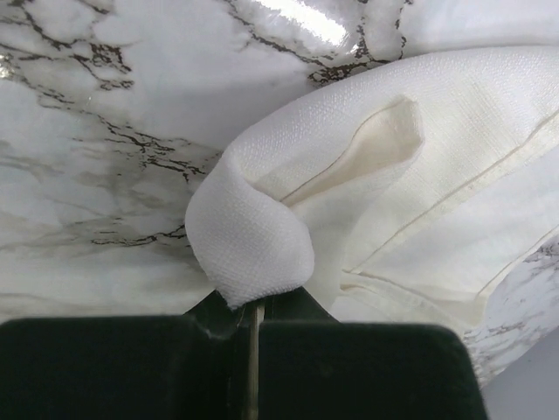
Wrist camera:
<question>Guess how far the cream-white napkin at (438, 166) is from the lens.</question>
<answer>0.164 m</answer>
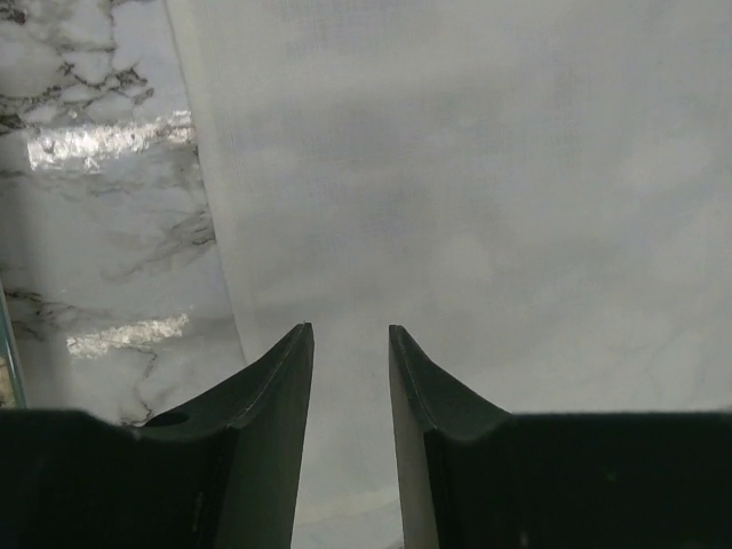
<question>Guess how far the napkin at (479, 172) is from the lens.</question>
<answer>0.199 m</answer>
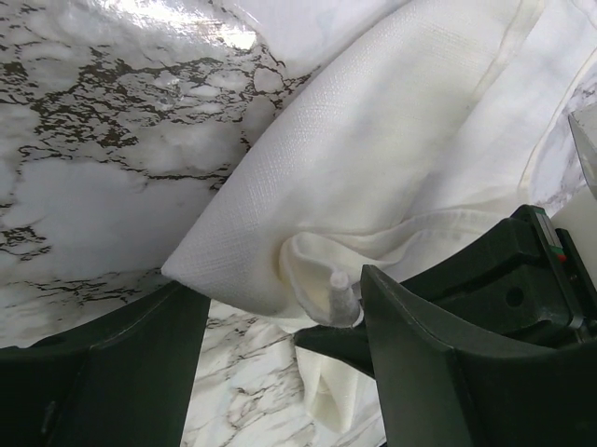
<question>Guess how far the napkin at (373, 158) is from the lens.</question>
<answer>0.173 m</answer>
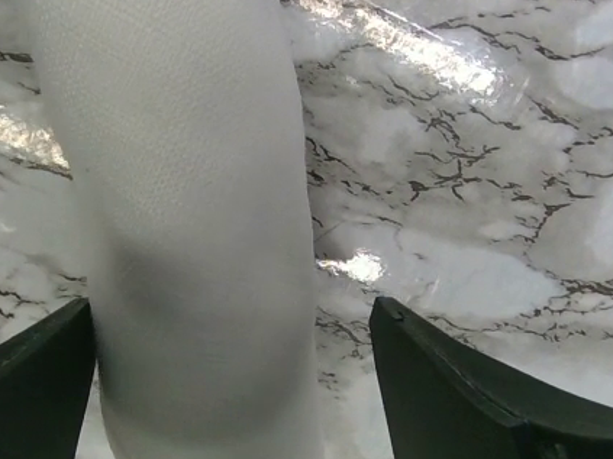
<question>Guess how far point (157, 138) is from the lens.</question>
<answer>0.109 m</answer>
